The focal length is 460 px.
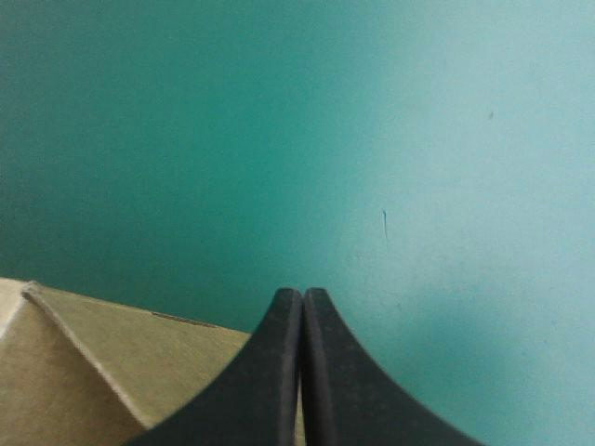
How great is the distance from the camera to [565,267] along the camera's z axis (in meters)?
0.252

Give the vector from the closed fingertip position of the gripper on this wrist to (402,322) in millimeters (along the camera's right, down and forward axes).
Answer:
(61, 40, 150)

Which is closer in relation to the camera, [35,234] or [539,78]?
[539,78]

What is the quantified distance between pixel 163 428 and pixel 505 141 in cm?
26.6

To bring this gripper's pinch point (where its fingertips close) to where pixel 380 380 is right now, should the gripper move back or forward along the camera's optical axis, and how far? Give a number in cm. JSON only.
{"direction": "back", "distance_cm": 4.5}

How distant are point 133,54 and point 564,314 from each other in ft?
1.187

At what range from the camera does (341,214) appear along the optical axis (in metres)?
0.298

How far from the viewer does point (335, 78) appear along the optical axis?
1.059 ft

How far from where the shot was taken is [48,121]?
39.7cm

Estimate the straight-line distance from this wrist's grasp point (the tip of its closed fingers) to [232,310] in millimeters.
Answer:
194

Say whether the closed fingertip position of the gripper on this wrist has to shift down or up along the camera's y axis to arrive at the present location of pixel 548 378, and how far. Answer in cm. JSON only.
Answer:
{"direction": "down", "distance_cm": 6.1}

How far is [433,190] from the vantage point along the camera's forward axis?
0.283 meters

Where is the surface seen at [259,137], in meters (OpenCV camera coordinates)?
(-0.027, -0.046, 0.331)

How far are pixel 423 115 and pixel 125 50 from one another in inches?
10.01

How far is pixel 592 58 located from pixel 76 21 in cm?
40.6

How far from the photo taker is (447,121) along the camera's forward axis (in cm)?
29.0

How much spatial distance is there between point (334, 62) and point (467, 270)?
0.547 ft

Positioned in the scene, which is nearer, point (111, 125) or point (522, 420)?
point (522, 420)

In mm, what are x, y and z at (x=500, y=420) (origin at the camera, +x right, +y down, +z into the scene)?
(108, 116, 246)

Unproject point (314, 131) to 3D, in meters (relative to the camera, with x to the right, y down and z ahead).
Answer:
(0.013, -0.049, 0.318)

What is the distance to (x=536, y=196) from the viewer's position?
0.867 ft

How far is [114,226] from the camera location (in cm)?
35.2

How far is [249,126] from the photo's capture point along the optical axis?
335 millimetres

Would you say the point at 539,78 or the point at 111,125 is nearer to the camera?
the point at 539,78

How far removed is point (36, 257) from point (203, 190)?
15.1cm
